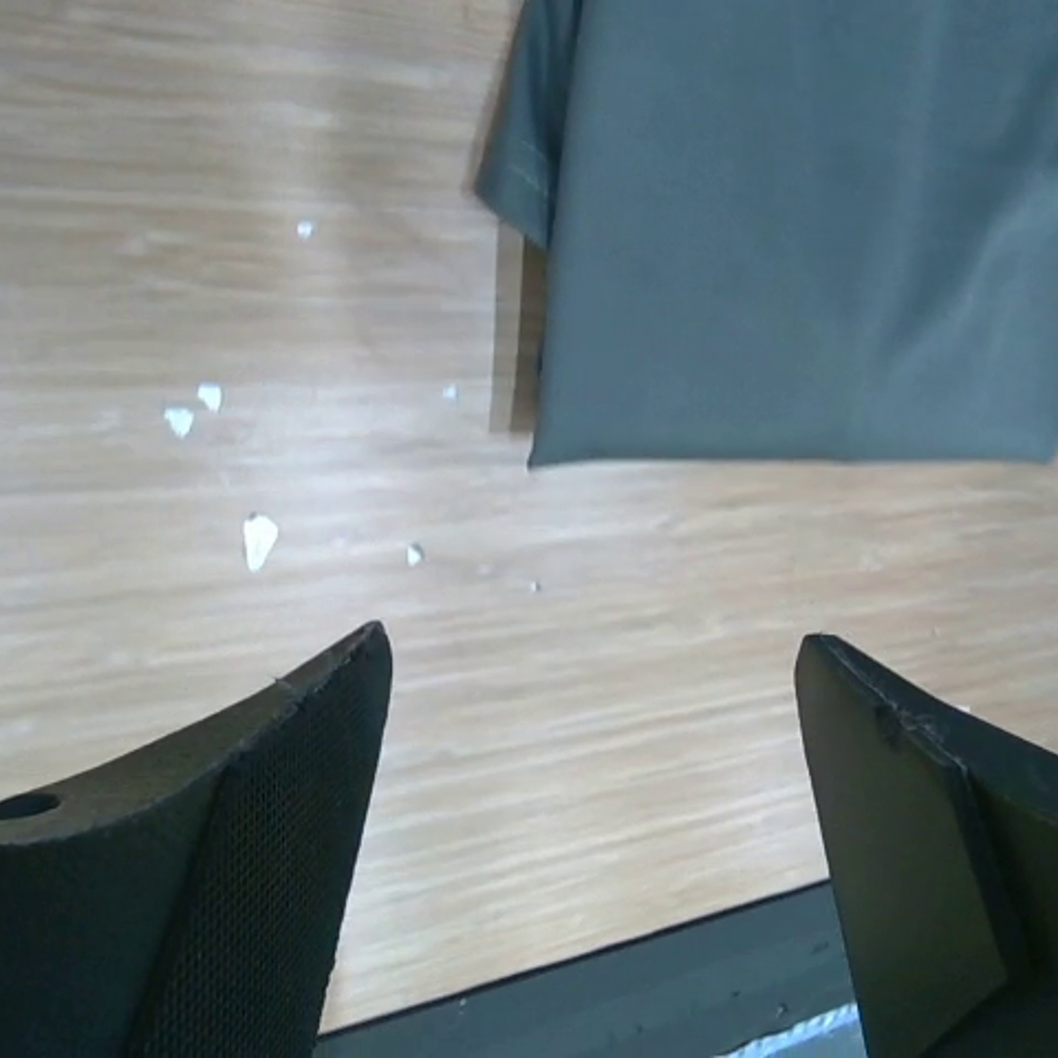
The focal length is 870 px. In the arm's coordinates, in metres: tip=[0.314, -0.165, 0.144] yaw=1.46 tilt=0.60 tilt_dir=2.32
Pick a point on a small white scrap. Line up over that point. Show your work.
Small white scrap: pixel (261, 534)
Where the gripper would land: (420, 424)
Error right in the image ≈ -0.049 m
Error up in the image ≈ -0.028 m
Image right, in the arm's axes = (cos(yaw), sin(yaw)) = (cos(1.46), sin(1.46)) = (0.111, 0.994)
Image up, in the arm's axes = (-sin(yaw), cos(yaw)) = (-0.994, 0.111)
Move = error right × image right + error up × image up = -0.049 × (0.111, 0.994) + (-0.028) × (-0.994, 0.111) = (0.022, -0.052) m
New position = tip + move = (0.314, -0.165) + (0.022, -0.052) = (0.336, -0.217) m
Distance to move = √(0.022² + (-0.052)²) = 0.056 m
Lined up before the move (within 0.02 m)? 0.056 ≥ 0.02, so no
